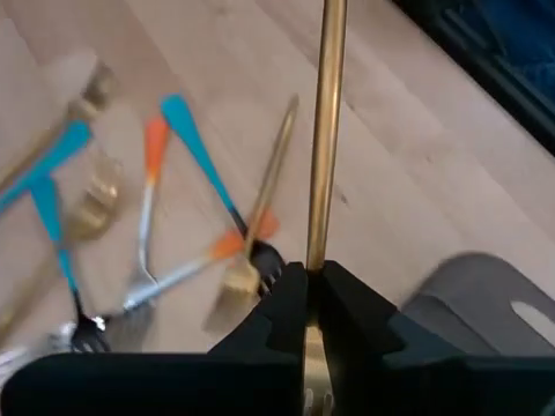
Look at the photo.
pixel x=100, y=62 rearward offset from pixel x=180, y=279 - 6.2 cm
pixel x=19, y=52 observed depth - 32.4 cm
pixel x=280, y=319 z distance from camera - 6.9 cm
range pixel x=478, y=23 to pixel x=280, y=319 - 32.3 cm
depth of pixel x=478, y=23 - 29.6 cm
